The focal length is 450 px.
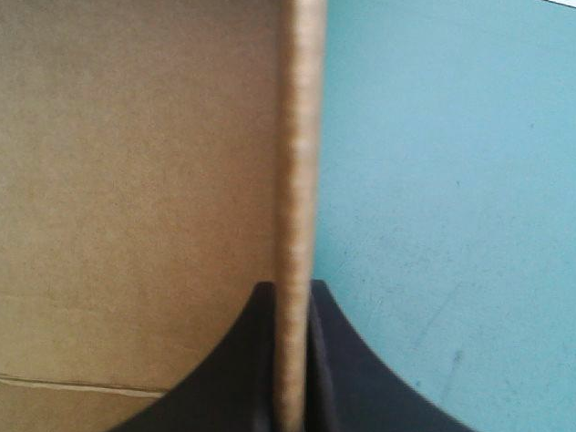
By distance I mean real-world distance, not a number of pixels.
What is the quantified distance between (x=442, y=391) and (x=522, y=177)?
0.194m

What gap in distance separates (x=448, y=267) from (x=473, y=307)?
0.036 m

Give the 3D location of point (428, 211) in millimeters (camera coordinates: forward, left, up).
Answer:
(396, -123, 4)

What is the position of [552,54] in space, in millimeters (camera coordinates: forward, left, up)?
(423, -249, 153)

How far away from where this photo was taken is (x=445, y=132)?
0.413m

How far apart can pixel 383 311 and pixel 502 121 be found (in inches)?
8.05

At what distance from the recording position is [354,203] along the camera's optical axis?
1.323ft

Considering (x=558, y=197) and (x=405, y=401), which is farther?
(x=558, y=197)

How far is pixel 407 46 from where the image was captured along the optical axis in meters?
0.439

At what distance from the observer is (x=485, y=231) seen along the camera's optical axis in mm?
388

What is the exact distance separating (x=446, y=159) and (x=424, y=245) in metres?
0.082

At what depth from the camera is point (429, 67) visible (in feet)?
1.413

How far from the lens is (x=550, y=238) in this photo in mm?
382

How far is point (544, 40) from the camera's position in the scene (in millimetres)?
427

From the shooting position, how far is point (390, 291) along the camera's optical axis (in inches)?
15.02

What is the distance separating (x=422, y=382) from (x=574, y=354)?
4.69 inches

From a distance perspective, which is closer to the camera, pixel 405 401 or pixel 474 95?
pixel 405 401

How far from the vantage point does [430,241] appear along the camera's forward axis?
38.9 centimetres

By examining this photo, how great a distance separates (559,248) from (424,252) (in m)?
0.109

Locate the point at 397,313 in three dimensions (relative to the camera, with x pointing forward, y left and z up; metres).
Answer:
(0.377, -0.090, -0.080)
